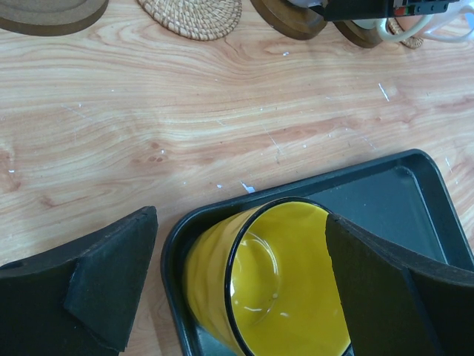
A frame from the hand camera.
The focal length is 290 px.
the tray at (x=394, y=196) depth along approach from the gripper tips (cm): 12
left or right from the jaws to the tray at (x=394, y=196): right
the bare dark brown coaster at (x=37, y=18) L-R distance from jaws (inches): 5 to the left
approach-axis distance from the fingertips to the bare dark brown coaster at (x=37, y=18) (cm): 12
